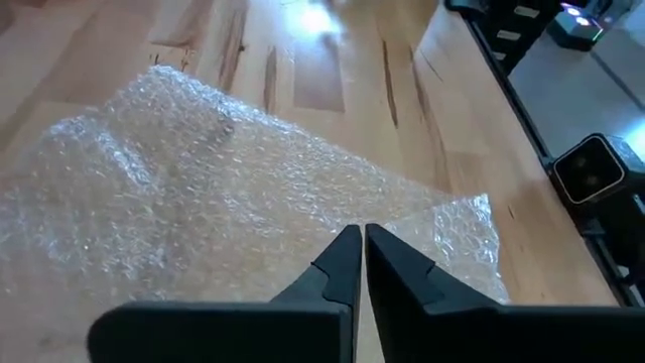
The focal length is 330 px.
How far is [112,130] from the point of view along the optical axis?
222 millimetres

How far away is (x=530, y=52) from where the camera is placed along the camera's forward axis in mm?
2019

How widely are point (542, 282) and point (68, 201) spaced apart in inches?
12.10

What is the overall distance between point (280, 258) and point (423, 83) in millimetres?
244

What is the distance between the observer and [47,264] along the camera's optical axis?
6.51 inches

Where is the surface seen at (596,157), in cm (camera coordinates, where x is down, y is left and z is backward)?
(-2.0, -20.8, -24.8)

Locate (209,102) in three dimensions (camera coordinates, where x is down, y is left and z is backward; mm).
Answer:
(-65, 92, -257)

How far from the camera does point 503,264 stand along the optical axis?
22.6 cm

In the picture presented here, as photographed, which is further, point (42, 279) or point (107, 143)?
point (107, 143)

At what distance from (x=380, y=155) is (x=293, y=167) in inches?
2.88

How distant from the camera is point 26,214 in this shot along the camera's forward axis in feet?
0.582

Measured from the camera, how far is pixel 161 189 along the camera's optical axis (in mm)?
204

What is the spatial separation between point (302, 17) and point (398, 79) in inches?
5.18

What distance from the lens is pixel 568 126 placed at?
1611 mm

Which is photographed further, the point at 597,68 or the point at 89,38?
the point at 597,68

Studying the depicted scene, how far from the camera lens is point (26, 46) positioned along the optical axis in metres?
0.249
